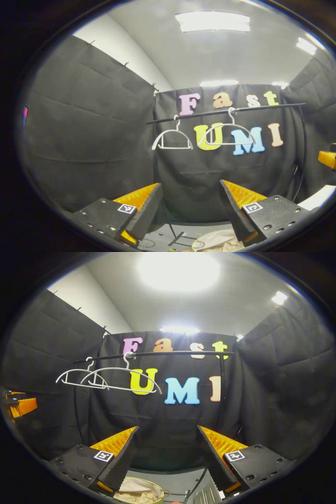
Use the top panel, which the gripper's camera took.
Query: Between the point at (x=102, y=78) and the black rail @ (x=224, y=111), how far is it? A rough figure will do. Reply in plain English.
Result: The distance separating the black rail @ (x=224, y=111) and the point at (x=102, y=78) is roughly 1.05 m.
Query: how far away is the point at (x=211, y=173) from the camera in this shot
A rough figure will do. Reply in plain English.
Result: The depth of the point at (x=211, y=173) is 1.00 m.
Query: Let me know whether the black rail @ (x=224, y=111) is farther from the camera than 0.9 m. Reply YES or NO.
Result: NO
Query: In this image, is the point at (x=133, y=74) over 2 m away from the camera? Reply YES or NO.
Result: NO
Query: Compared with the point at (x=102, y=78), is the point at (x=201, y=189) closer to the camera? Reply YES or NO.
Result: NO
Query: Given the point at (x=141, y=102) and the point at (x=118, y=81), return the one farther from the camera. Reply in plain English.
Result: Of the point at (x=141, y=102) and the point at (x=118, y=81), the more remote from the camera is the point at (x=141, y=102).
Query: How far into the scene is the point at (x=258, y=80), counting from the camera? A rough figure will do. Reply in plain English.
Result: Looking through the camera, the point at (x=258, y=80) is about 1.97 m away.
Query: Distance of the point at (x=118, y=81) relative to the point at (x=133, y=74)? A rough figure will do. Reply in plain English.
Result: In the real scene, the point at (x=133, y=74) and the point at (x=118, y=81) are separated by 0.33 m, point to point.
